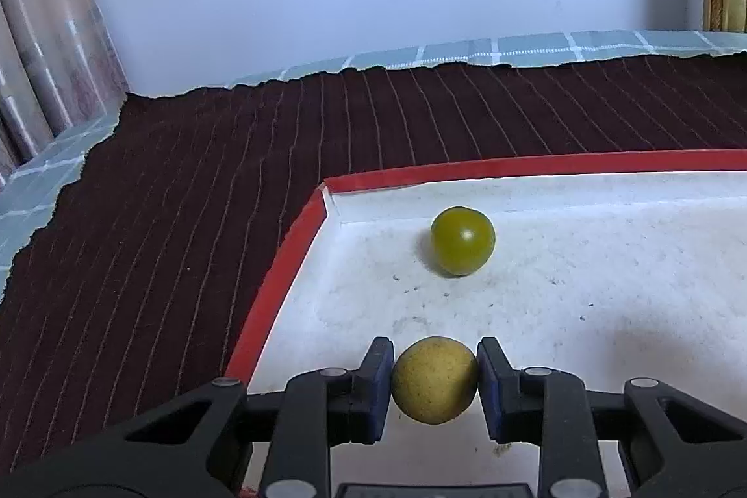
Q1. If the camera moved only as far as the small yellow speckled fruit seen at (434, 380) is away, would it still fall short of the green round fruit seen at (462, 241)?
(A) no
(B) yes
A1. (B)

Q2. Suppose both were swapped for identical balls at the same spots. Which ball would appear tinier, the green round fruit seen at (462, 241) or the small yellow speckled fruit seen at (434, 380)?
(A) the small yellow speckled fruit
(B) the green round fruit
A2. (B)

